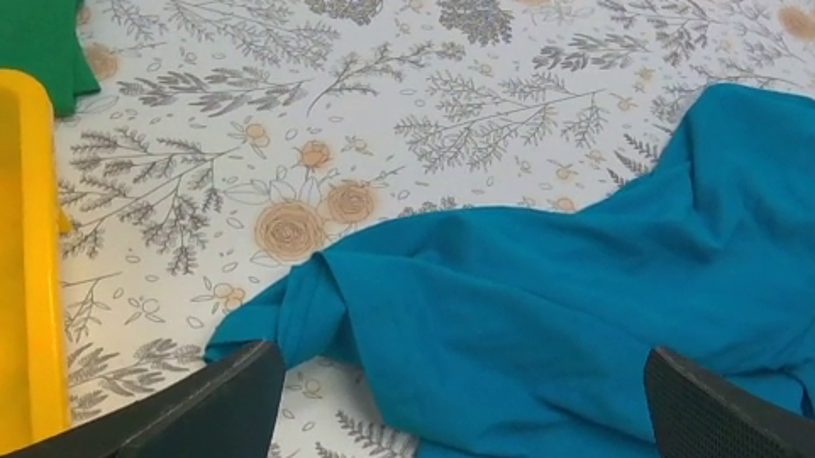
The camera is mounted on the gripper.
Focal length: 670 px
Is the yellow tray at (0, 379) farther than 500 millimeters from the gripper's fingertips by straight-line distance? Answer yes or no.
no

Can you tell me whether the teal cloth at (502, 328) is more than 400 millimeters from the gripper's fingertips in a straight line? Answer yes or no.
no

